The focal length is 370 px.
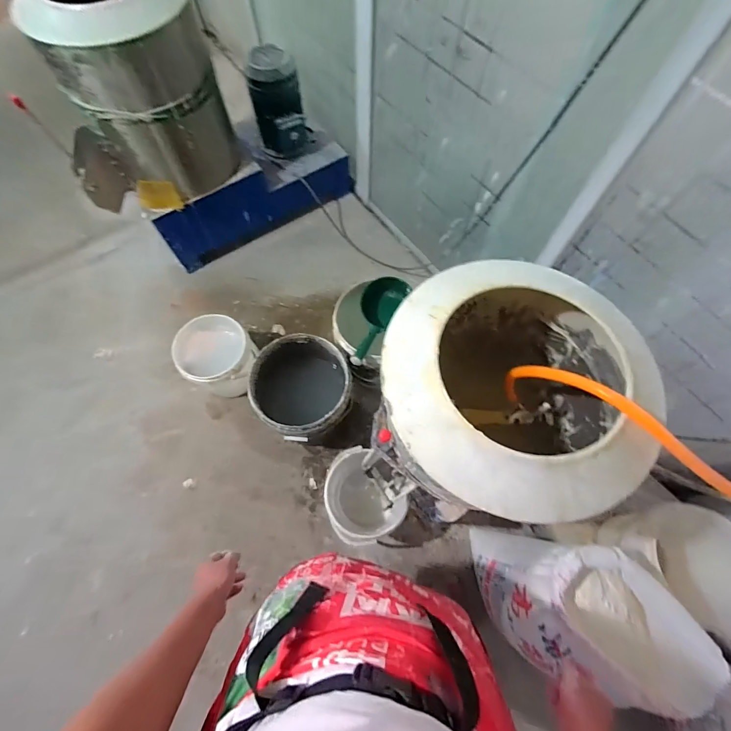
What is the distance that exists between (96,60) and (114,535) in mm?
1415

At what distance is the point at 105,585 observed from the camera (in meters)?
1.238

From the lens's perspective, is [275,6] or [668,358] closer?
[668,358]

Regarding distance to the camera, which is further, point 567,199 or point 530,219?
point 530,219

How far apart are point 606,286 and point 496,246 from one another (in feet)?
1.176

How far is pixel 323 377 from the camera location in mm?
1259

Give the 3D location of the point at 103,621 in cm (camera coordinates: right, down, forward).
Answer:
(-85.6, 83.4, 121.2)

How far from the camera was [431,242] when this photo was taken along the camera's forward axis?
5.130ft

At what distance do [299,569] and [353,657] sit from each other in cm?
32.3

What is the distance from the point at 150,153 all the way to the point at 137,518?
48.56 inches

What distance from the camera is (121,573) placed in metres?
1.256

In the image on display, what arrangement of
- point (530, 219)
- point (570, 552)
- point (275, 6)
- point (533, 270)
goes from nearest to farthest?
point (533, 270)
point (570, 552)
point (530, 219)
point (275, 6)

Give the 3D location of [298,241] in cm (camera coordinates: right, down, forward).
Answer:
(-30.9, -56.7, 170.2)

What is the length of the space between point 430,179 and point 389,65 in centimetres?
37.5

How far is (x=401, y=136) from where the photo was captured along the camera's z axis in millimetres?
1388

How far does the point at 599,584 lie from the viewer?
0.814 m

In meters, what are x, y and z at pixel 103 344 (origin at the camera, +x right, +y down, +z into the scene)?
(-1.089, -0.087, 1.543)

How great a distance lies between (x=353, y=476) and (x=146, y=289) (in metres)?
1.175

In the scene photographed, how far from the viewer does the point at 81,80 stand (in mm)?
997

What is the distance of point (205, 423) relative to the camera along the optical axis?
4.646 ft

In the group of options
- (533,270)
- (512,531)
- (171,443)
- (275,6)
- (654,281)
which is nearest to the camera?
(533,270)

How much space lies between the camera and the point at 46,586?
47.52 inches
